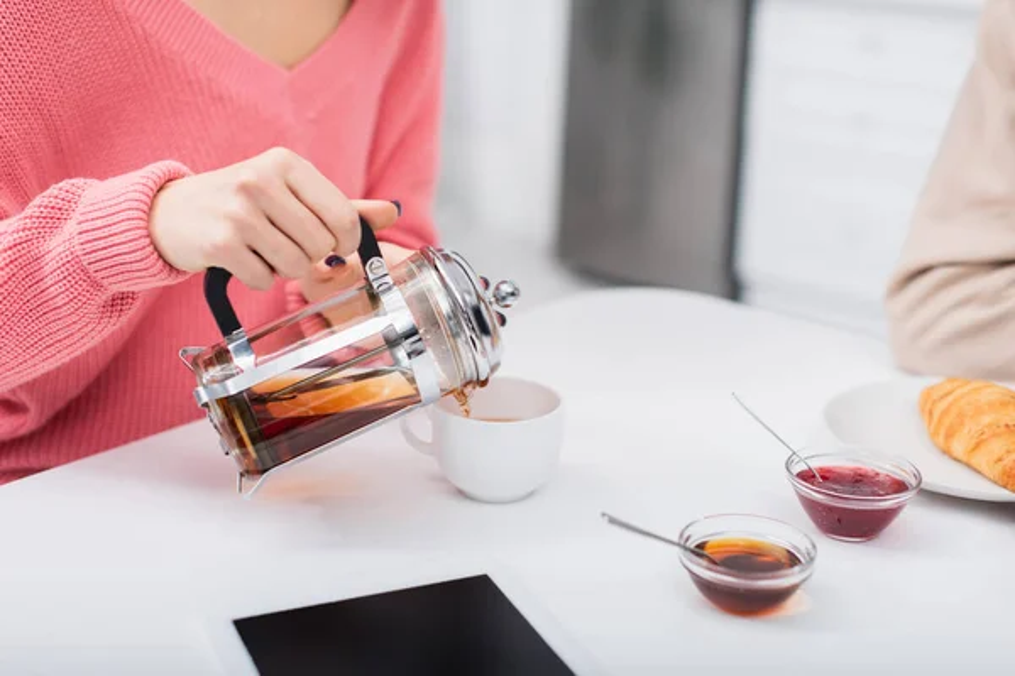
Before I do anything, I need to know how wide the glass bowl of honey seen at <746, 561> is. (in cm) Roughly 7.8 cm.
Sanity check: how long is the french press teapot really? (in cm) Roughly 20.2 cm.
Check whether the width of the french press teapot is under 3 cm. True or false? False.
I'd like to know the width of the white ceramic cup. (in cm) Roughly 9.6 cm.
